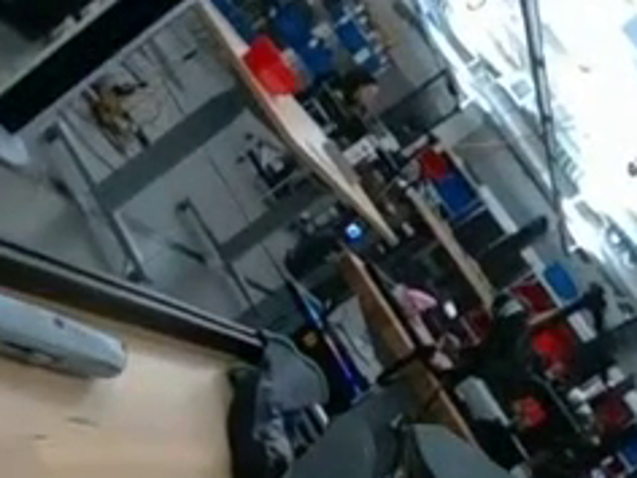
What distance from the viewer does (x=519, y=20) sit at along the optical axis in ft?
13.766

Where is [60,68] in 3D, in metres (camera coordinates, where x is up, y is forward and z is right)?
(0.392, 2.048, -0.600)

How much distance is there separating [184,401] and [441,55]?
3.889 m

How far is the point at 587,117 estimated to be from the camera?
13.819 ft

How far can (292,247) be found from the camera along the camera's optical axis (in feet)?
11.369

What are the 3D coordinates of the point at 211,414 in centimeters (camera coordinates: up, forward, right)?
(-13.4, 65.8, -8.2)

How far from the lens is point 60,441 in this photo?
442 millimetres

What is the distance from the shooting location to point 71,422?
18.30 inches

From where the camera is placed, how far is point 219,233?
344.1 cm

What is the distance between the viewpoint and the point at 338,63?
13.009ft

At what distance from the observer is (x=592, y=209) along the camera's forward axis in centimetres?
429.5

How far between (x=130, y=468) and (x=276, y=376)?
28.4cm

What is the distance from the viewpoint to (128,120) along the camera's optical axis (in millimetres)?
3214

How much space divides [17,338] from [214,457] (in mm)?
205

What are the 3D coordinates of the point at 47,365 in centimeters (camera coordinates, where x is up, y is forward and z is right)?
(-7.1, 48.2, -15.2)
